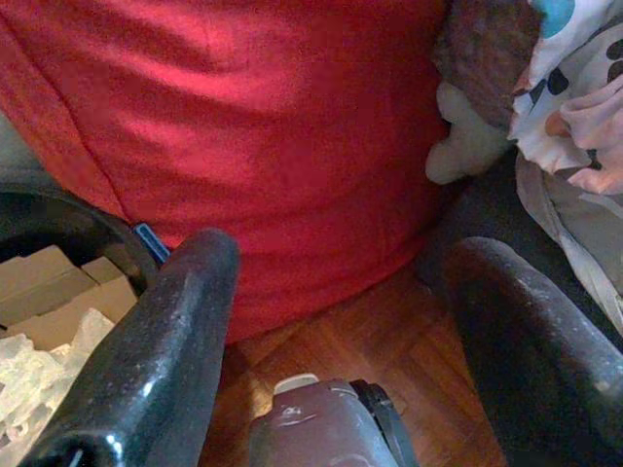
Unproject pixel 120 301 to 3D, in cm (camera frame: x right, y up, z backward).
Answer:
(-19.3, -6.8, -39.6)

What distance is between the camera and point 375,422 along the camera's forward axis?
0.693ft

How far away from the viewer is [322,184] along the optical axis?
1.252 ft

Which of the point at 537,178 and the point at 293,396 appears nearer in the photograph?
the point at 293,396

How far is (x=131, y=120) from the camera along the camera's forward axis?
22.7cm

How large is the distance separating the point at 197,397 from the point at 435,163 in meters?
0.486

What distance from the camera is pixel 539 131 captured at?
299 mm

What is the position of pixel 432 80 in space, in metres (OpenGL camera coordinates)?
(0.132, 0.168, -0.430)

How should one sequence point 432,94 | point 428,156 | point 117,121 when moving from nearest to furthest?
point 117,121 → point 432,94 → point 428,156

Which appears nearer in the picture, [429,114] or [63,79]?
[63,79]

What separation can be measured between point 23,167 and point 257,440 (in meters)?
0.313

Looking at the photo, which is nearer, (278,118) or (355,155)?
(278,118)

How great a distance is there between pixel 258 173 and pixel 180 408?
267mm

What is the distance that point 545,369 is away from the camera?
0.205 ft

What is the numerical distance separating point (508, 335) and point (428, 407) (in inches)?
19.49

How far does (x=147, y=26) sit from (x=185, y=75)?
35 millimetres

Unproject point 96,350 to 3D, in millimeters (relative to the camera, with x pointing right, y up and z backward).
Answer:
(-34, -19, -62)

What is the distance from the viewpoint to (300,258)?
17.05 inches

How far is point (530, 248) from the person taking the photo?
0.383 m

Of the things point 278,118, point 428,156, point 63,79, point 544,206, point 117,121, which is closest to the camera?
point 63,79

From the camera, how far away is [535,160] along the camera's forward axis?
0.980 feet

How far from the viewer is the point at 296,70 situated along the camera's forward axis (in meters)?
0.274
